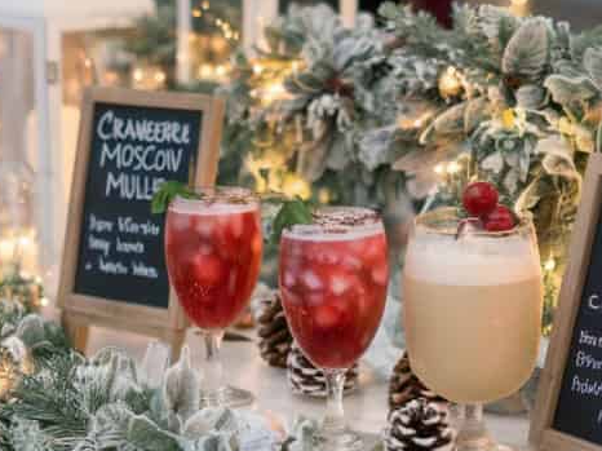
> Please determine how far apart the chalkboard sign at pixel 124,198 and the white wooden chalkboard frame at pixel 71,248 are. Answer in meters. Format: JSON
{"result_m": 0.07}
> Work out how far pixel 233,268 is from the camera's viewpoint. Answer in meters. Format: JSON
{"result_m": 1.55}
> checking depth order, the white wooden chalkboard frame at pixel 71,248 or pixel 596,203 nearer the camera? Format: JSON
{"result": "pixel 596,203"}
